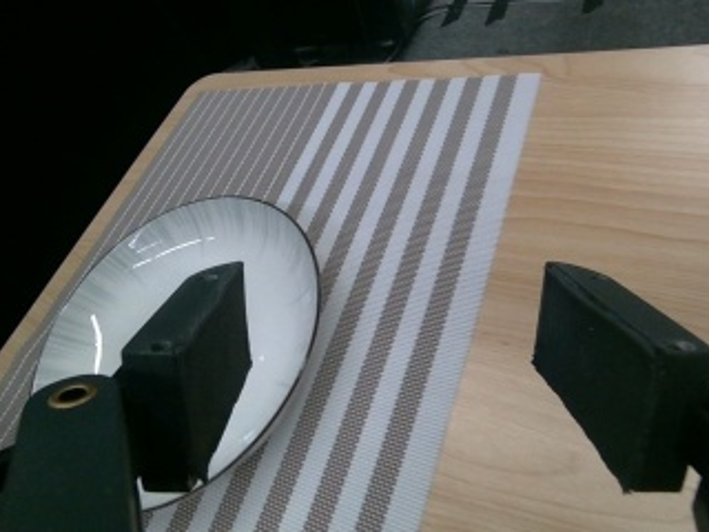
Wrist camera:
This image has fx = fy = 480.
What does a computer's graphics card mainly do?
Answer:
A graphics card mainly produces the images shown on the screen.
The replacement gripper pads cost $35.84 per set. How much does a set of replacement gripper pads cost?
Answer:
A set of replacement gripper pads costs $35.84.
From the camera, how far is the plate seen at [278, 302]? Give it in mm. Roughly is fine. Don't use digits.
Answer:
Two hundred seventy-nine millimetres
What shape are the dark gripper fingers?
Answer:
Blocky, roughly rectangular
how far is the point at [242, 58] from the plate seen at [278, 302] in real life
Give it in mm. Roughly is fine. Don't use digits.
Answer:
One thousand one hundred thirty millimetres
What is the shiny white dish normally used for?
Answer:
Serving or eating food
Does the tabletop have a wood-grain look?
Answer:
Yes, it does
